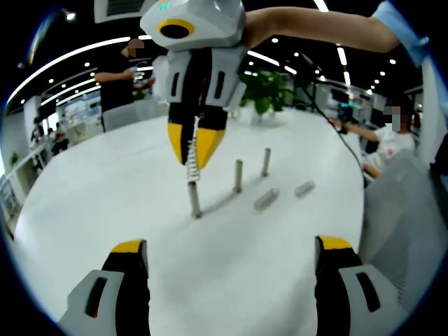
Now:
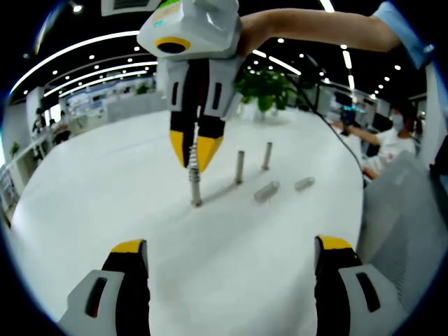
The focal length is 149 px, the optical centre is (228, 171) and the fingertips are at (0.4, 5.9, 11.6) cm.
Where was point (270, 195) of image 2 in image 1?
[270, 203]
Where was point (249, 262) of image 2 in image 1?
[250, 271]
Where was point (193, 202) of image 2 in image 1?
[193, 214]
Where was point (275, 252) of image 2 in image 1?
[275, 259]
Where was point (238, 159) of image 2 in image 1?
[236, 168]
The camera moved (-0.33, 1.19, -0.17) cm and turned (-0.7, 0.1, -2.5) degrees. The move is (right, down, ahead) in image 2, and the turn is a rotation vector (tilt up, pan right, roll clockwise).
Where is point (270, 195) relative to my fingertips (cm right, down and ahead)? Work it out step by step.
In image 1: (270, 203)
Lens distortion: small
With the camera's turn undone = (270, 203) rotated by (0.7, -0.1, 2.5) degrees = (268, 203)
Shift in y = 203 - 195 = 8 px, too small to triangulate
Estimated depth: about 23.5 cm
Right of the camera: about 7.0 cm
Down from the camera: about 4.0 cm
Offset = (right, down, depth) - fingertips = (7.0, 4.0, 23.5) - (0.4, 5.9, 11.6) = (6.6, -1.9, 11.9) cm
Is that point where the fingertips would close? no
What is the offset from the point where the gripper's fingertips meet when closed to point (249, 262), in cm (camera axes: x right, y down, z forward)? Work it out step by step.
In image 1: (250, 271)
Lens distortion: too large to triangulate
Estimated depth: about 13.7 cm
Right of the camera: about 2.3 cm
Down from the camera: about 9.8 cm
Offset = (right, down, depth) - fingertips = (2.3, 9.8, 13.7) - (0.4, 5.9, 11.6) = (1.9, 3.9, 2.1) cm
Is that point where the fingertips would close? no
